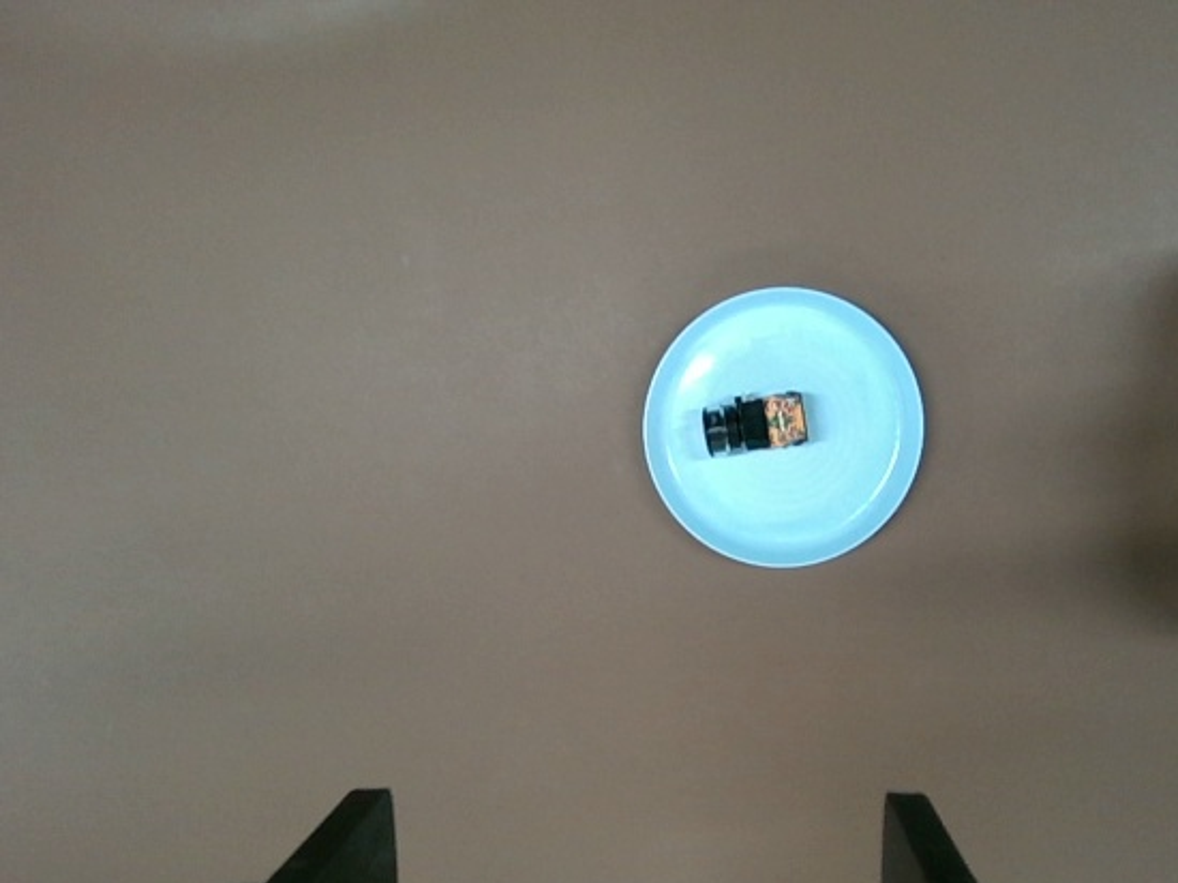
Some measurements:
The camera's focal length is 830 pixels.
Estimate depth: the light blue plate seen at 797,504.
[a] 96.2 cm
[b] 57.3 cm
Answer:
b
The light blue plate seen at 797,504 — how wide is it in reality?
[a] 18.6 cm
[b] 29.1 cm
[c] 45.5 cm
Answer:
a
